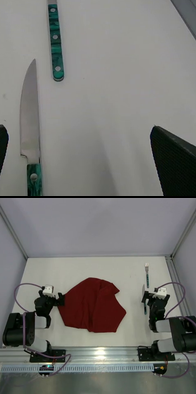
The knife at (30,160) nearer to the lens than the spot at pixel (109,54)? (yes/no)

Yes.

20 inches — is the spot at pixel (45,96) closer than that to the camera? (yes/no)

Yes.

Estimate depth: the fork at (52,20).

The camera is 11.3 inches from the fork at (52,20).

Would you say the spot at pixel (85,130) sits under 6.4 inches away from the camera? (yes/no)

No.

Between the spot at pixel (80,40) and the knife at (30,160), how far is it?

6.4 inches or so.

The spot at pixel (189,23) further away than the spot at pixel (67,83)? (yes/no)

Yes.

